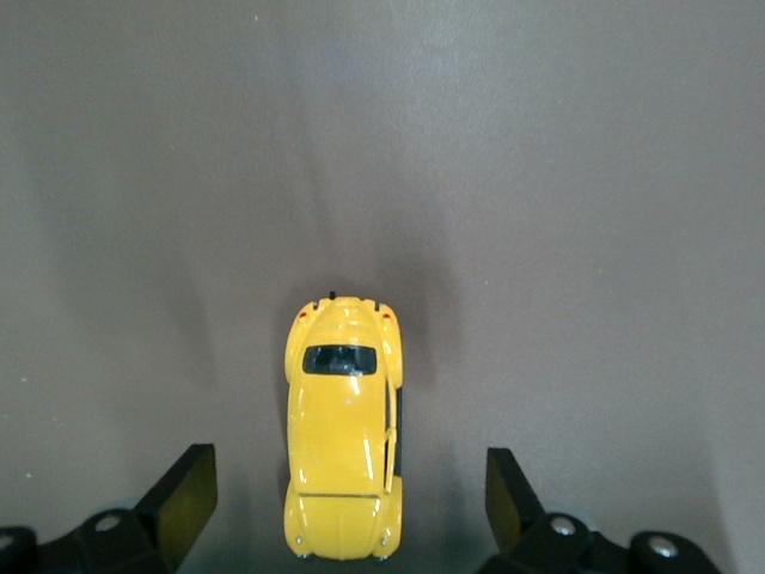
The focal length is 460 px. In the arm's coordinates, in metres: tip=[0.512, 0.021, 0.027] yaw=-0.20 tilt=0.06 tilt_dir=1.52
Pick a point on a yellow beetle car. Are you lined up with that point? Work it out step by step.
Yellow beetle car: pixel (343, 361)
Where the gripper would land: (356, 450)
Offset right in the image ≈ -0.005 m
Offset up in the image ≈ 0.033 m
Image right, in the arm's axes = (cos(yaw), sin(yaw)) = (cos(-0.20), sin(-0.20)) = (0.980, -0.199)
Image up, in the arm's axes = (-sin(yaw), cos(yaw)) = (0.199, 0.980)
Move = offset right × image right + offset up × image up = -0.005 × (0.980, -0.199) + 0.033 × (0.199, 0.980) = (0.002, 0.033) m
Target = tip + move = (0.512, 0.021) + (0.002, 0.033) = (0.514, 0.054) m
Length of the move = √(0.002² + 0.033²) = 0.033 m
Lined up (within 0.02 m)? 0.033 ≥ 0.02, so no
